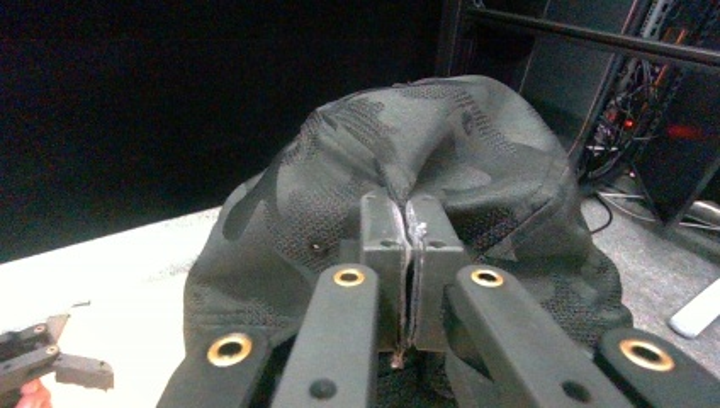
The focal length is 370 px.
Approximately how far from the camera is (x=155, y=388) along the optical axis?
0.349 meters

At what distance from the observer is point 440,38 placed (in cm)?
128.4

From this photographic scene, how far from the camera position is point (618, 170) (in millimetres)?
1724

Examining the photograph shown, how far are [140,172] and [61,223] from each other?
247mm

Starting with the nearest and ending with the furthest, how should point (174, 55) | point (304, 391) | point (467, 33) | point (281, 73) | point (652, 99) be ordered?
point (304, 391) < point (174, 55) < point (281, 73) < point (467, 33) < point (652, 99)

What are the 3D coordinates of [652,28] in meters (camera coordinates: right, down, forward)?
(1.182, -0.706, 1.476)

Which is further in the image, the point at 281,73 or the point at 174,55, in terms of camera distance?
the point at 281,73

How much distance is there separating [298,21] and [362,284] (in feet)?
3.634

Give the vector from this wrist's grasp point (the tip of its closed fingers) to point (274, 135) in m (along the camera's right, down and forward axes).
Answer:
(-0.283, -0.226, 1.076)

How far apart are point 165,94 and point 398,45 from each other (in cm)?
73.6

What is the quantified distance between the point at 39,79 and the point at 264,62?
1.680ft

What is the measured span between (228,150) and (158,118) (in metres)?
0.212

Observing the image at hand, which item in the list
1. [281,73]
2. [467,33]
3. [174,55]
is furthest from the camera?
[467,33]

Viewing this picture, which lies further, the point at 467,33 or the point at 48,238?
the point at 467,33

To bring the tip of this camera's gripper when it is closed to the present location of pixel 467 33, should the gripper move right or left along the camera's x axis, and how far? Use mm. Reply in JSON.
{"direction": "right", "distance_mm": 362}

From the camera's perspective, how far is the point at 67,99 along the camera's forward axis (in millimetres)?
860

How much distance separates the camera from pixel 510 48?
4.279 ft

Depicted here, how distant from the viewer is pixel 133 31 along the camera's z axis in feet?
2.800

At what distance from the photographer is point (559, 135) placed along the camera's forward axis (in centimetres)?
134.7

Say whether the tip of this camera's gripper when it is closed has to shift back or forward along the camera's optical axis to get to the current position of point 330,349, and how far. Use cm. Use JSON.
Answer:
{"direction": "back", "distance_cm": 5.7}

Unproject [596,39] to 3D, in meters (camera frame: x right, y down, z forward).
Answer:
(0.589, -0.405, 0.908)

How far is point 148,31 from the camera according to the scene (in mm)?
868

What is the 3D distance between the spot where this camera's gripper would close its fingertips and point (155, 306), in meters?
0.412

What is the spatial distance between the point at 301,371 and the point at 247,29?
1.083 m

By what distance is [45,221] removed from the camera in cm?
98.7

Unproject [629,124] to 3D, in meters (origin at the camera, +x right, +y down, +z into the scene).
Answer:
(1.196, -0.348, 1.624)

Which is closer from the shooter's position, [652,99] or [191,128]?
[191,128]
